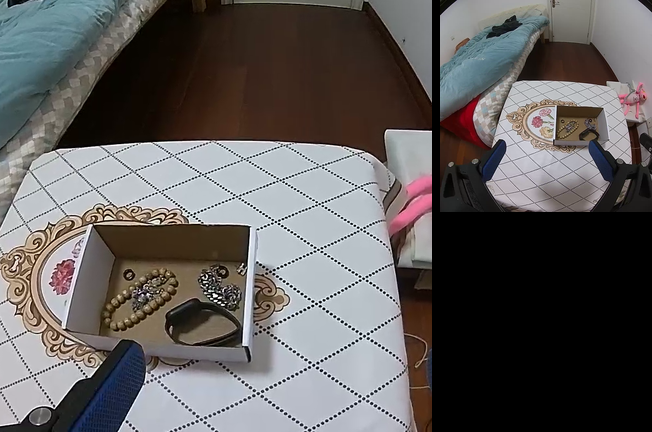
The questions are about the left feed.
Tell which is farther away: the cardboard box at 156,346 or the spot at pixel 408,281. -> spot at pixel 408,281
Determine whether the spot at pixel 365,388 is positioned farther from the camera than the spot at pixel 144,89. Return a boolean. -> False
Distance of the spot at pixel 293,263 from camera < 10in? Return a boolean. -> False
